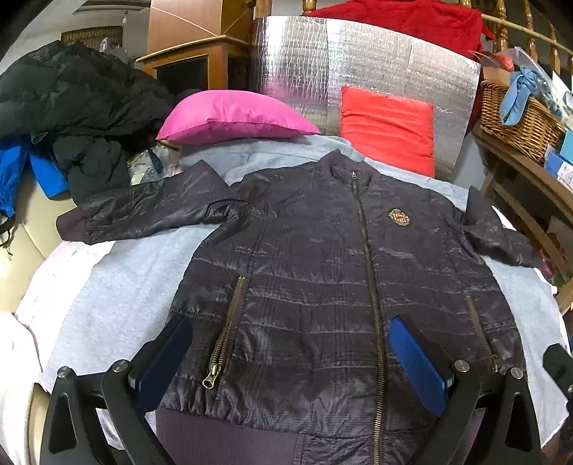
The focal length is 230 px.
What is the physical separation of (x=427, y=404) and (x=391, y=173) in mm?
692

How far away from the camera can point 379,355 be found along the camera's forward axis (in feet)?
0.661

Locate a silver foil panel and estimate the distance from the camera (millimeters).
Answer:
[365,66], 752 millimeters

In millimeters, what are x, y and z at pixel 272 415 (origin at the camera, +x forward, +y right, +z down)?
(157, -13, 160)

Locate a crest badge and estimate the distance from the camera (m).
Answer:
[398,219], 0.417 m

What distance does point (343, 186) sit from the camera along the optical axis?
50.3 centimetres

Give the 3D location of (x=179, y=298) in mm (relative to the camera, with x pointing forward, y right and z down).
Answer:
(253, -130, 78)

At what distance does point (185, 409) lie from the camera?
0.157m

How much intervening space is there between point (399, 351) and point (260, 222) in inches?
12.57

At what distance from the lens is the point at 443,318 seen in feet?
0.775

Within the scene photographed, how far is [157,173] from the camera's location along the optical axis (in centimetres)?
54.3

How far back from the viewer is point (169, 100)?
52.8 cm

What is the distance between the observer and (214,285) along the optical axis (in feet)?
0.910

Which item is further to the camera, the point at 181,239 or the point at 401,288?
the point at 181,239

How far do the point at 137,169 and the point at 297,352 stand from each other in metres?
0.588

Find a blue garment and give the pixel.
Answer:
[7, 176]

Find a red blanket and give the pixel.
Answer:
[399,13]

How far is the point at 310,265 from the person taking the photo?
0.313 meters

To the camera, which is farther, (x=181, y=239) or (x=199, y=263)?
(x=181, y=239)

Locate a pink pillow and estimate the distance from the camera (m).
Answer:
[234,117], 0.496 m

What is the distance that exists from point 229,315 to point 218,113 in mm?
453

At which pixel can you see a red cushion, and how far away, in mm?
(387, 130), 763 mm

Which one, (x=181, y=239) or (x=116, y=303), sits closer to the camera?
(x=116, y=303)
